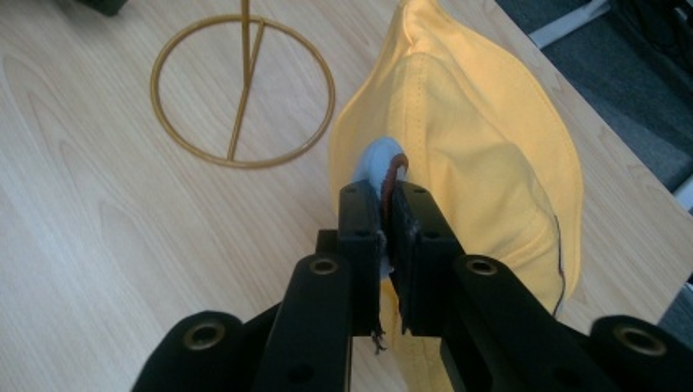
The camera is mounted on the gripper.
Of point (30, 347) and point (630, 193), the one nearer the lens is point (30, 347).
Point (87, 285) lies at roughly 0.248 m from the camera.
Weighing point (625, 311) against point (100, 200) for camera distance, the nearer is point (100, 200).
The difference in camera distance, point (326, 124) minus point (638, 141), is -0.939 m.
